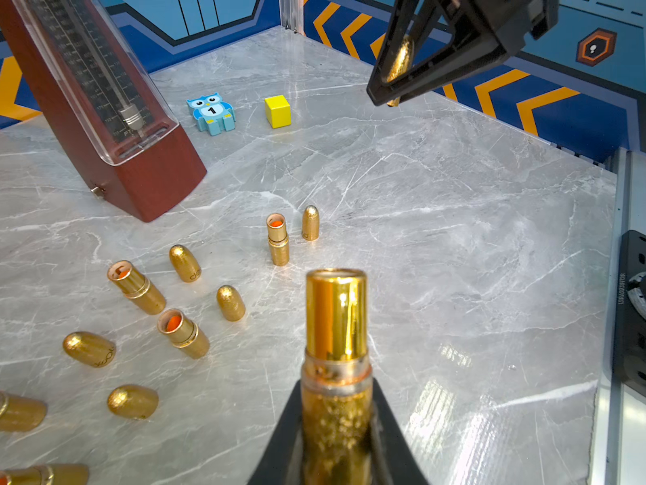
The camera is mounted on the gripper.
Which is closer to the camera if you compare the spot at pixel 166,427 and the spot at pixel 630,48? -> The spot at pixel 166,427
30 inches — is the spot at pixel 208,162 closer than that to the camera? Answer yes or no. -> Yes
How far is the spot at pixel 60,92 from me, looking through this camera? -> Roughly 9 inches
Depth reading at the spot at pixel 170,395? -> Roughly 9 inches
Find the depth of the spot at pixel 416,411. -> Roughly 8 inches
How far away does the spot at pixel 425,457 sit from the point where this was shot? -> Roughly 8 inches
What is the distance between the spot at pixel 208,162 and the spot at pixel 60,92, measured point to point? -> Roughly 6 inches
